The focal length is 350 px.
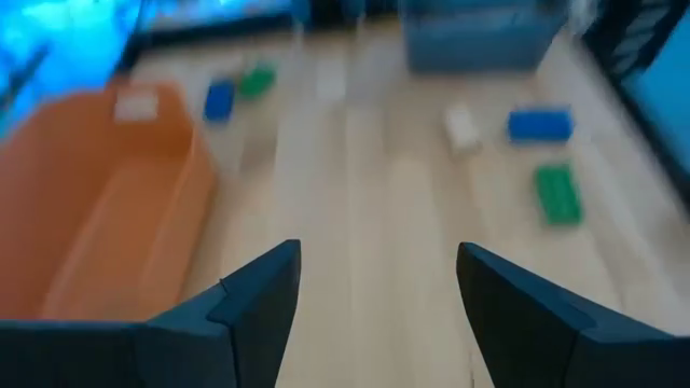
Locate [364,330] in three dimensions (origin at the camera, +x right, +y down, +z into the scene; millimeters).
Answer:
(15, 123, 321)

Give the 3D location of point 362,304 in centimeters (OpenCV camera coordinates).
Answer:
(1.4, 10.3, 33.4)

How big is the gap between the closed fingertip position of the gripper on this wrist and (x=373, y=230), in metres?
0.27

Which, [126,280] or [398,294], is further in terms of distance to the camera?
[126,280]

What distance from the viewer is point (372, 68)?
521mm

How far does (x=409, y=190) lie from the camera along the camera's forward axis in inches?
15.53

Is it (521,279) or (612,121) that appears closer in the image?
(521,279)

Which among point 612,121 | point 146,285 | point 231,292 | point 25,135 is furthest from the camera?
point 612,121

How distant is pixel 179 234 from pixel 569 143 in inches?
17.20

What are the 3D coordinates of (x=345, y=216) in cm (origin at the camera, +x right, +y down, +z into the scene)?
(-0.3, 2.1, 38.8)

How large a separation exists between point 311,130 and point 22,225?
12.97 inches

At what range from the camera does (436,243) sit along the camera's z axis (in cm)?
35.6

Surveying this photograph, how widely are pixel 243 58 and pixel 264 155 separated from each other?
23.0 centimetres

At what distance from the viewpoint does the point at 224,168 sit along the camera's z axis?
453 millimetres

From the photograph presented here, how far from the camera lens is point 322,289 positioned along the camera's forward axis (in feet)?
1.14

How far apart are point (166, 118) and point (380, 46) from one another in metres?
0.33

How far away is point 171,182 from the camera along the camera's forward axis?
1.493ft

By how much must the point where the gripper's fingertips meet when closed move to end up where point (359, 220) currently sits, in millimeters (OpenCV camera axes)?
(2, 6, 273)

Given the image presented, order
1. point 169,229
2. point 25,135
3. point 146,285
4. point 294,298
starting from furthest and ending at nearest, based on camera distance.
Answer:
point 25,135
point 169,229
point 146,285
point 294,298

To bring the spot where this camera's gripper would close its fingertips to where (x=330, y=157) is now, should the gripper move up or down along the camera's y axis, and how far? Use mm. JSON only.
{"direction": "up", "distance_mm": 68}

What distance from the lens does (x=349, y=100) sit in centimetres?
48.8

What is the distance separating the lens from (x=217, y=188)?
1.435 ft

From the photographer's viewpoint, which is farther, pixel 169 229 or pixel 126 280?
pixel 126 280

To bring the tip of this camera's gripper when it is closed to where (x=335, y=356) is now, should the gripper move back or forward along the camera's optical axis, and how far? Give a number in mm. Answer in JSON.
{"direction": "forward", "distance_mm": 204}

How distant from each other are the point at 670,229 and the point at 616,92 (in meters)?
0.19

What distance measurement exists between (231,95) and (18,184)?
0.895 feet

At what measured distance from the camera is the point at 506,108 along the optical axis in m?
0.44
